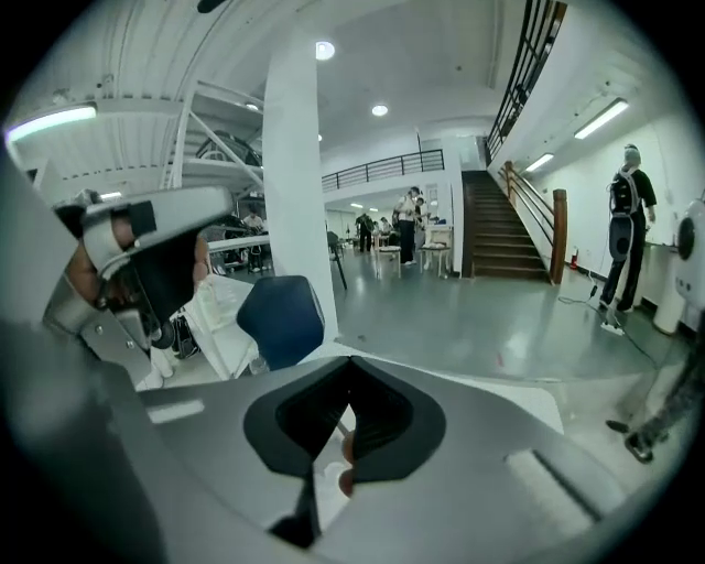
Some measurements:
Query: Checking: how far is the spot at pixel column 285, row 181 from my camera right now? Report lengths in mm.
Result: roughly 760 mm
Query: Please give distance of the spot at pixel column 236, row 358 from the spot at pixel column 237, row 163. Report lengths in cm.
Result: roughly 104.2 cm
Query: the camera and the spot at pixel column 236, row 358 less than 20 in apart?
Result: no
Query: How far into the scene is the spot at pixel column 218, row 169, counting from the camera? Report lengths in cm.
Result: roughly 64.5 cm
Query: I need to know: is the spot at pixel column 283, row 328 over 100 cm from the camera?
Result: no
